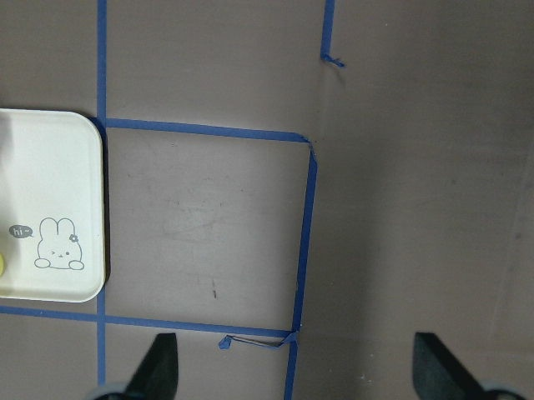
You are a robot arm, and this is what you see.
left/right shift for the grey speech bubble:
12 in left
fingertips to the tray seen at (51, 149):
10 in left / 3 in up / 11 in forward
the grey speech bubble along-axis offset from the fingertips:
12 in
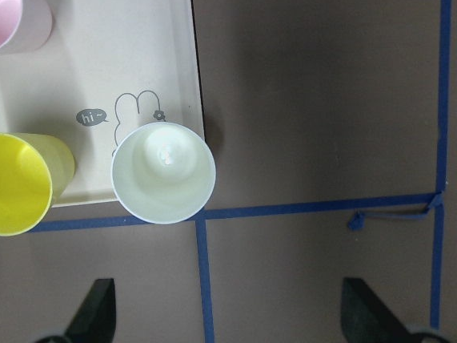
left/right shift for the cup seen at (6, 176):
7 in left
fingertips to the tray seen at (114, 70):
4 in left / 4 in up / 8 in forward
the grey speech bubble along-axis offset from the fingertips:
8 in
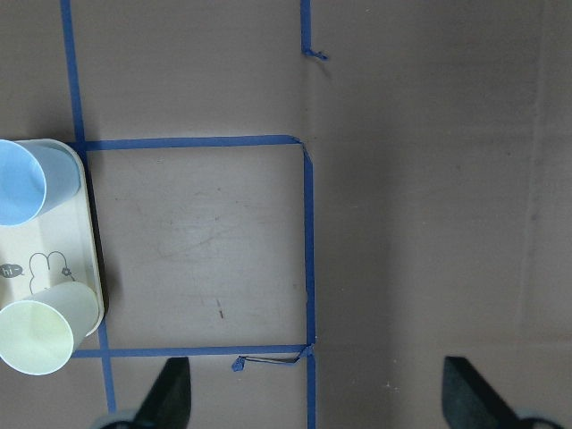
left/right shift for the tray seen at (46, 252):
11 in left
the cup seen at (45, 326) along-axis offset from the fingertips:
11 in
